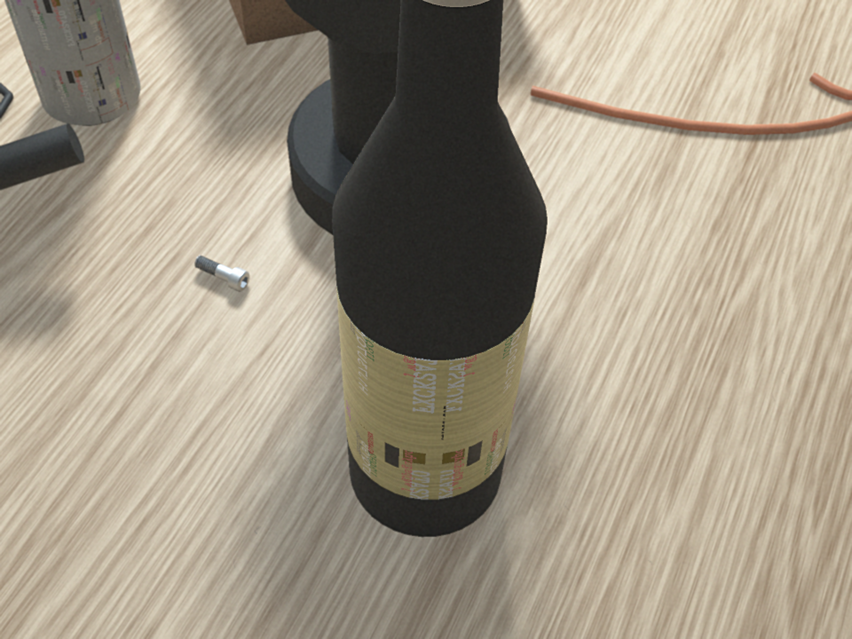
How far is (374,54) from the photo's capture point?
512 millimetres

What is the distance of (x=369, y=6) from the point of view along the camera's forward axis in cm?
46.8

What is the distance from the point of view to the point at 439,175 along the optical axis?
317 mm

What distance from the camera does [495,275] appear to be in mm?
340

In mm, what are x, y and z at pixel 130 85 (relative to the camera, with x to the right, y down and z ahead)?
(-185, -146, 642)

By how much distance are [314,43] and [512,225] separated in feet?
1.352

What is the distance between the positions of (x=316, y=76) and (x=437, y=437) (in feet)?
1.146

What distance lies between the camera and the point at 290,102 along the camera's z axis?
0.666m

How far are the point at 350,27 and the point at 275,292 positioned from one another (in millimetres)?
160

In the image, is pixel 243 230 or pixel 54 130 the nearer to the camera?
pixel 54 130

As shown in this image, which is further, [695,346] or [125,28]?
[125,28]

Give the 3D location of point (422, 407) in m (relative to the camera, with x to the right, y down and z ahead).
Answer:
(-0.001, 0.034, 0.394)

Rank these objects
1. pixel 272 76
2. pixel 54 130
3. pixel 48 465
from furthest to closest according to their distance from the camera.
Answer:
1. pixel 272 76
2. pixel 54 130
3. pixel 48 465

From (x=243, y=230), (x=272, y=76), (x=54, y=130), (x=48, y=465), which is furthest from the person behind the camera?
(x=272, y=76)

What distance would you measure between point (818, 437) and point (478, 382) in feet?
0.764

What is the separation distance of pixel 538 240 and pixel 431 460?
0.120 metres

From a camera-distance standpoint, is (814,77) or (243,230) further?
(814,77)

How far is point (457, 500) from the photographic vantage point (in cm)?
46.3

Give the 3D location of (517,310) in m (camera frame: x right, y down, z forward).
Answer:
(0.033, -0.003, 0.365)

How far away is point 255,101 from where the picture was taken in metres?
0.666

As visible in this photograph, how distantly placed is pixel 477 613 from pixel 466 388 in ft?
0.444

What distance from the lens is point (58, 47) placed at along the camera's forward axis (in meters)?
0.591

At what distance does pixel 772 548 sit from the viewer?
19.29 inches
